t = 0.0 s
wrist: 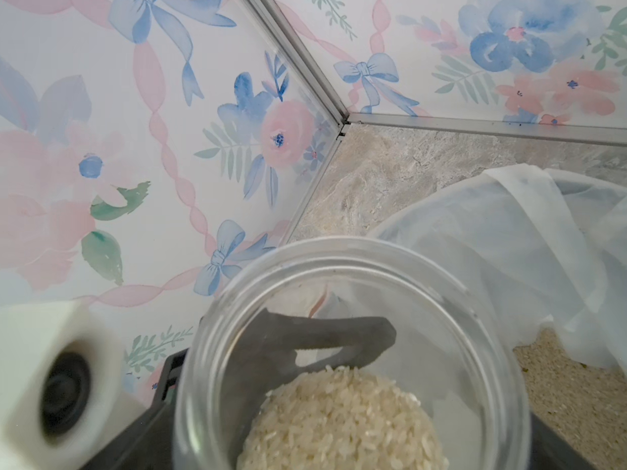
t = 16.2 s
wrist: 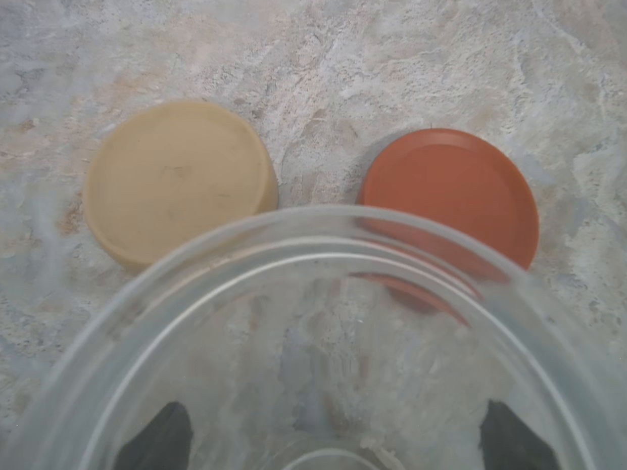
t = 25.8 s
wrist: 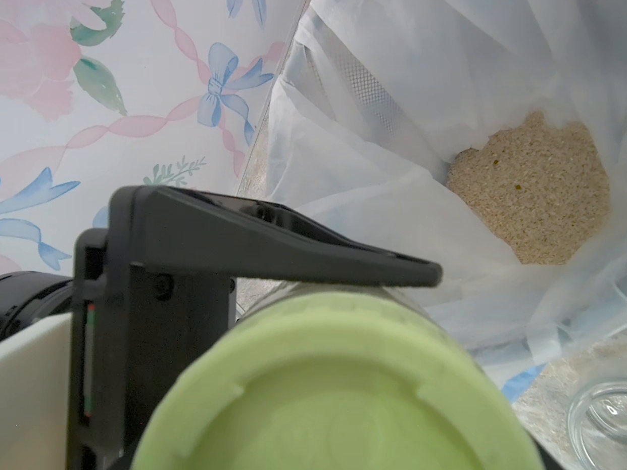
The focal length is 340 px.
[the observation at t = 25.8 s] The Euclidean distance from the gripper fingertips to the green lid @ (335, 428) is 4 cm.
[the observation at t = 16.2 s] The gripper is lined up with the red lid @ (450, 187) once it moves 5 cm to the right and 3 cm up.
